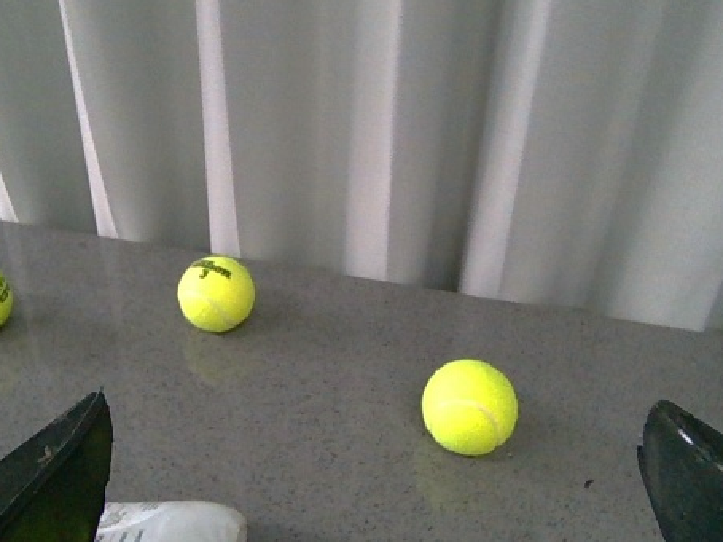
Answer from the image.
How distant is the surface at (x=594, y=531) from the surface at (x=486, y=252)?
It comes to 30 centimetres.
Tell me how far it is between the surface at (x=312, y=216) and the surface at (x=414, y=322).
I get 17 centimetres.
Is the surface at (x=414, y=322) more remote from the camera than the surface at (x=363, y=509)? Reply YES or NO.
YES
